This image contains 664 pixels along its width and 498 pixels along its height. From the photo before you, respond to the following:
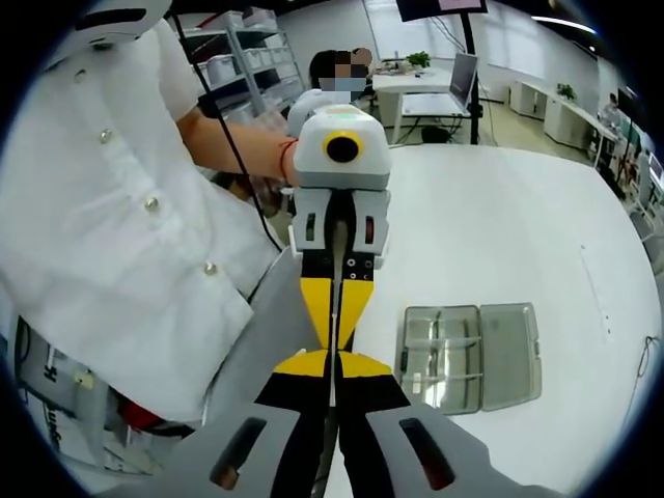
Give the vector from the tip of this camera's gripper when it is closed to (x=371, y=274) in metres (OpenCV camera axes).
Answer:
(0.023, -0.048, 0.024)

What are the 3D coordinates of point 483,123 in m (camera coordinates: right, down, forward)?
(2.212, -1.906, 2.214)

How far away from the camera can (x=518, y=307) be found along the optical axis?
0.838 ft

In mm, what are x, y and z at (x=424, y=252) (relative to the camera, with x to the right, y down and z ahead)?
(182, -4, 406)

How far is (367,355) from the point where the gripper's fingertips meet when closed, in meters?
0.222

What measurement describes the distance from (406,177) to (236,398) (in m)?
0.618

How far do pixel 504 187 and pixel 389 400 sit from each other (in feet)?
2.133

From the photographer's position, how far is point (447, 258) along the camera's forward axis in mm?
383

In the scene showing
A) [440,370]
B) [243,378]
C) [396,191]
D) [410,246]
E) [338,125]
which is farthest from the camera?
[396,191]

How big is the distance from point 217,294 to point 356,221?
146 millimetres

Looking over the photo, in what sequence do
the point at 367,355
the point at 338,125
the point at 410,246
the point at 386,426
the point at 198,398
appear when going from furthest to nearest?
the point at 410,246 → the point at 367,355 → the point at 198,398 → the point at 338,125 → the point at 386,426

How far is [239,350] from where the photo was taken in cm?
22.4

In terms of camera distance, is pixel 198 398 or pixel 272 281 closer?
pixel 198 398

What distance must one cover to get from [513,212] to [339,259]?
0.506 meters

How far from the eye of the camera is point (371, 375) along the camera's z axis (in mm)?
82

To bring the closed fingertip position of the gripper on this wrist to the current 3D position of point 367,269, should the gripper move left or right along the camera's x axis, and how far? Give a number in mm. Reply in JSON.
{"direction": "right", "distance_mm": 21}

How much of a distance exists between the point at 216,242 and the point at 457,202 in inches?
19.99

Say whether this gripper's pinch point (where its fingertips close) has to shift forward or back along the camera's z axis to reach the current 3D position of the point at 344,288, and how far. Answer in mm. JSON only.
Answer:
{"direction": "forward", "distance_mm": 20}

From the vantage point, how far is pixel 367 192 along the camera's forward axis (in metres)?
0.177

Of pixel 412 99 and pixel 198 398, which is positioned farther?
pixel 412 99

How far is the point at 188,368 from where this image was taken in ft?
0.519

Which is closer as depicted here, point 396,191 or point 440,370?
point 440,370

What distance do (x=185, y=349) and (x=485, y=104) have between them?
5137 mm

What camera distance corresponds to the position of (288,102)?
2.295 meters

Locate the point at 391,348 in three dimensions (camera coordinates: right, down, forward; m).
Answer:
(0.093, 0.147, 0.315)

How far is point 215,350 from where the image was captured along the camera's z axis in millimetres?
187

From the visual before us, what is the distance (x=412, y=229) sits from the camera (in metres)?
0.449
